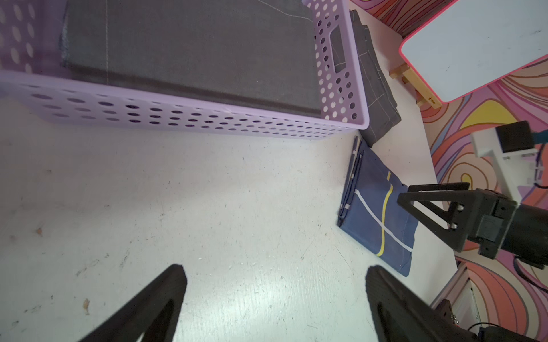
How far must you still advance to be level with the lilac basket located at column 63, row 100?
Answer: 6.6 cm
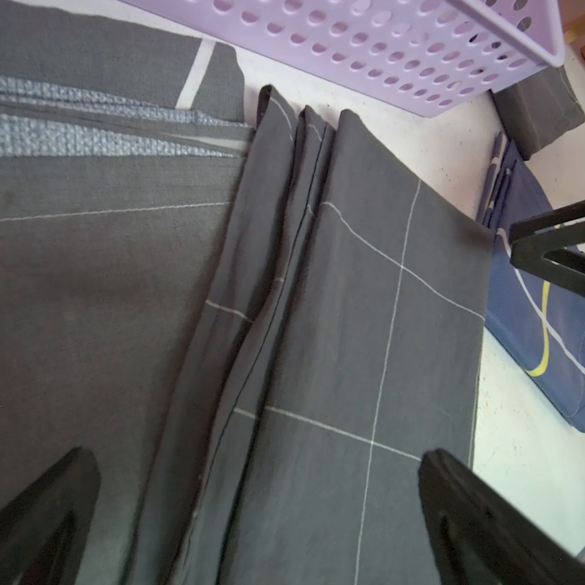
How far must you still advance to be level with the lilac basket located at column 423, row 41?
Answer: 15.8 cm
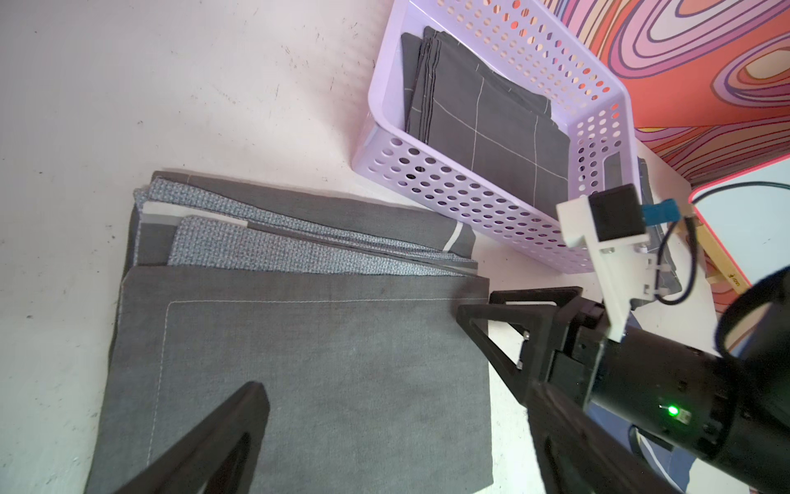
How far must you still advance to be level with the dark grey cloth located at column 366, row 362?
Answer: 9.4 cm
